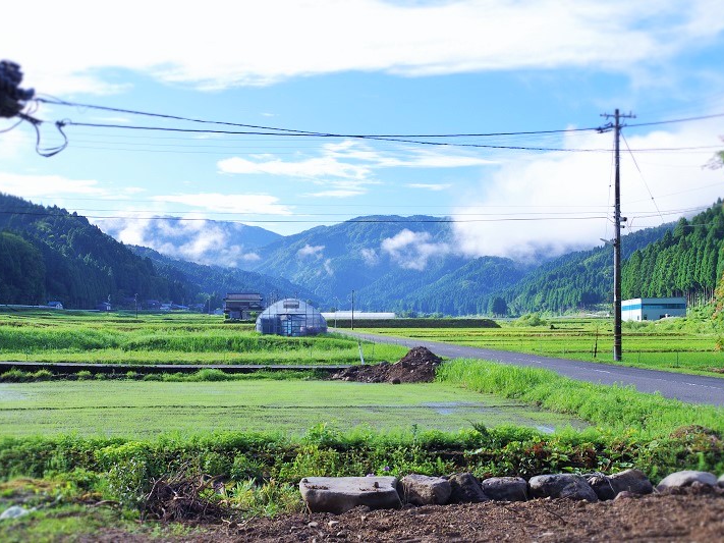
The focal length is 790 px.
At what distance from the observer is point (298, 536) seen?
309 inches

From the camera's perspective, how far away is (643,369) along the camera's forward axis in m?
29.8

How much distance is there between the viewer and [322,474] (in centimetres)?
1010

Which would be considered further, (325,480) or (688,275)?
(688,275)

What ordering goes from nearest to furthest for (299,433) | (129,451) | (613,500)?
(613,500), (129,451), (299,433)

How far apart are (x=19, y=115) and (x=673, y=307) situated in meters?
35.8

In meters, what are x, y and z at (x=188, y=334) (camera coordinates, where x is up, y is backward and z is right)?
(-3.72, -46.66, -10.19)

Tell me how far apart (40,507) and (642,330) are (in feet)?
171

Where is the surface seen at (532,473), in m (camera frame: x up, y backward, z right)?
(-2.61, -10.26, 2.20)

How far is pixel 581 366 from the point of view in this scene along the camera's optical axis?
32.1 metres

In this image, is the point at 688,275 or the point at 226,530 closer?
the point at 226,530

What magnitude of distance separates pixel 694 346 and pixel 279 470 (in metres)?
35.8

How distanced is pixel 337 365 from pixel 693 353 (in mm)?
16614

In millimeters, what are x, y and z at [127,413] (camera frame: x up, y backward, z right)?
(-3060, -17128, -5062)

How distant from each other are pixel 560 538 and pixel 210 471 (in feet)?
15.9

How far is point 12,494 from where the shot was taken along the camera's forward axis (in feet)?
24.7

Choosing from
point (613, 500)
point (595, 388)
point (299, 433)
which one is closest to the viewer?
point (613, 500)

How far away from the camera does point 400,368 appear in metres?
30.5

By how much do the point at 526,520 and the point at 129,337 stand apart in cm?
3780

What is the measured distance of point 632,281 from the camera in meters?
39.8

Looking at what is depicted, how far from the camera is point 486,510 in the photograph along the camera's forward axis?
8.64m

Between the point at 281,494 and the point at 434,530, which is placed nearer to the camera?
the point at 434,530

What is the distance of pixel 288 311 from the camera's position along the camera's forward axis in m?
62.9
